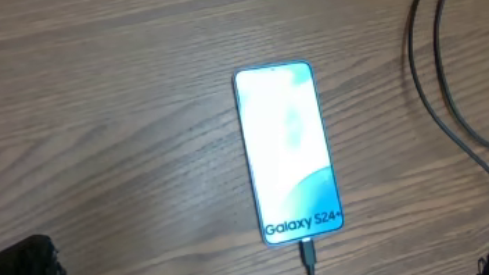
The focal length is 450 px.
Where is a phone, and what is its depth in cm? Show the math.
Location: (288, 152)
Edges: (268, 66), (305, 237)
Size in the image = sqrt((305 - 268)**2 + (237 - 66)**2) = 175 px
Actual size ~ 15.6 cm
Depth = focal length * actual size / size in the image = 450 * 15.6 / 175 = 40.1 cm
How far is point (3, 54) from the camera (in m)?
0.375
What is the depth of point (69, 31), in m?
0.392
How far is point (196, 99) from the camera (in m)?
0.405
